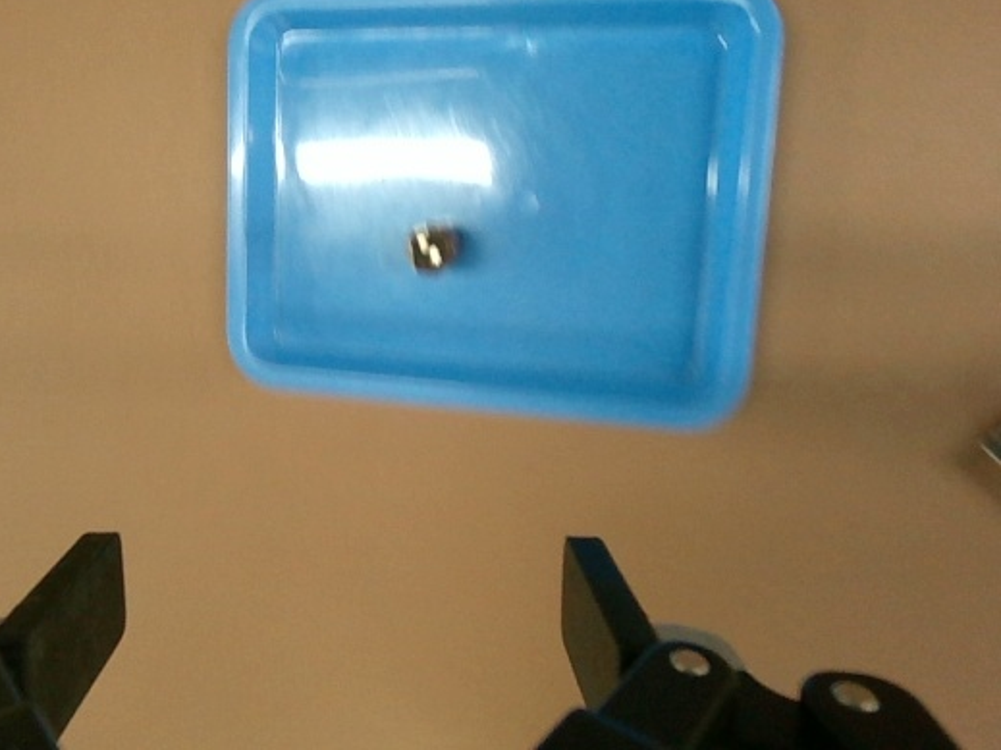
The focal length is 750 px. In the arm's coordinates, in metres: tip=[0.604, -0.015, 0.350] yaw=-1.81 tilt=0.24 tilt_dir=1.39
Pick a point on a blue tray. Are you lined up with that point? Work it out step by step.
Blue tray: pixel (573, 124)
Going straight down, the gripper lands at: (498, 335)
Error right in the picture ≈ 0.048 m
Error up in the picture ≈ 0.136 m
Picture right, in the arm's axes = (cos(yaw), sin(yaw)) = (cos(-1.81), sin(-1.81)) = (-0.237, -0.972)
Picture up, in the arm's axes = (-sin(yaw), cos(yaw)) = (0.972, -0.237)
Move = error right * picture right + error up * picture up = 0.048 * (-0.237, -0.972) + 0.136 * (0.972, -0.237) = (0.121, -0.079) m
New position = tip + move = (0.604, -0.015) + (0.121, -0.079) = (0.725, -0.094) m
Distance to move = sqrt(0.121^2 + (-0.079)^2) = 0.145 m
Lined up (within 0.02 m)? 0.145 >= 0.02, so no
